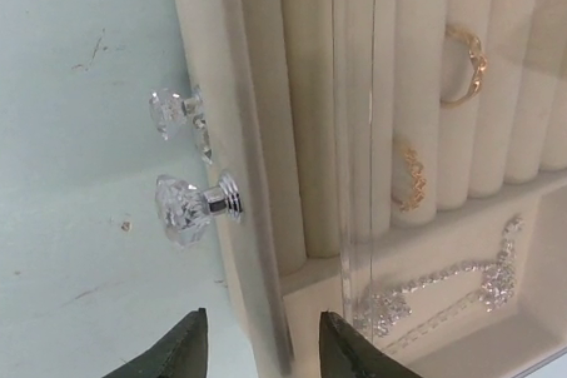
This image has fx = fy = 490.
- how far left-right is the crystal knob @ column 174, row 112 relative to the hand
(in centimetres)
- 3.5cm left.
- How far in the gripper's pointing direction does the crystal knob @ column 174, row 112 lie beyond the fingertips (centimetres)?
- 8.3cm.
